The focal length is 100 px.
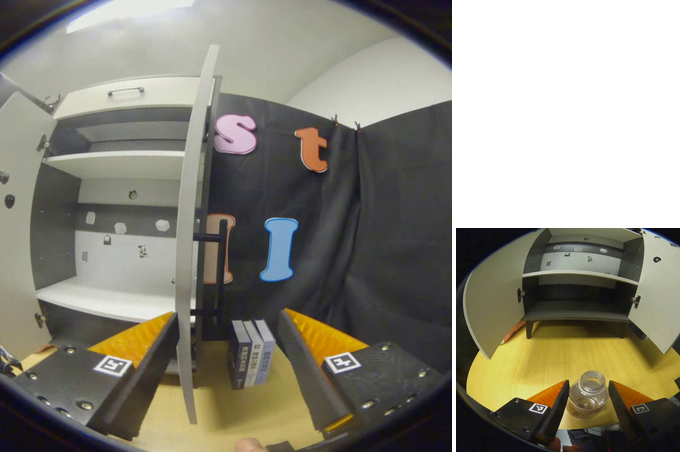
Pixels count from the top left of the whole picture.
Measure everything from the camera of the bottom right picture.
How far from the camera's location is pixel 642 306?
251mm

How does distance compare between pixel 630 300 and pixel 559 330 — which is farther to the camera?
pixel 559 330

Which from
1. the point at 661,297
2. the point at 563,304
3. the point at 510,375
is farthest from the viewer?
the point at 563,304

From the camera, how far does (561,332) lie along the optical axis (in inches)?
17.85

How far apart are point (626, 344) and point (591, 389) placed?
0.35m

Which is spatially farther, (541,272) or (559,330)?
(559,330)

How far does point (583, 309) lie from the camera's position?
386 millimetres

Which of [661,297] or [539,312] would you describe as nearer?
[661,297]

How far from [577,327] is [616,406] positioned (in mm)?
434

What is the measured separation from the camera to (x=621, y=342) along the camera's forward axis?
0.39m

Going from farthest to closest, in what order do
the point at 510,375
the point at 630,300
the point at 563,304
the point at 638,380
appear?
the point at 563,304 → the point at 630,300 → the point at 510,375 → the point at 638,380

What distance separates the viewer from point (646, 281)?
0.652 feet

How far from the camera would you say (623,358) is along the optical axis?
0.31m

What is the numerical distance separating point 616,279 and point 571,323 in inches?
12.88

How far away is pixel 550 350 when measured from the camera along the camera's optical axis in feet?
1.20

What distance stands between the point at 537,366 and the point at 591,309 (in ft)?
1.06

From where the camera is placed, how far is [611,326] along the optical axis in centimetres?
47.9

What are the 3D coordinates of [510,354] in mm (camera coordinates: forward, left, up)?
(359, 240, -64)

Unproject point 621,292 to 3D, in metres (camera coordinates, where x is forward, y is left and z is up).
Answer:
(0.388, -0.252, 0.277)

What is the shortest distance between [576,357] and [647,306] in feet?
1.02

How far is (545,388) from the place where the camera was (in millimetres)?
249

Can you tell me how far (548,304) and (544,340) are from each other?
194 mm

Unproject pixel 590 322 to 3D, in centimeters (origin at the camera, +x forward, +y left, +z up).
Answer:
(51.5, -11.8, 10.4)
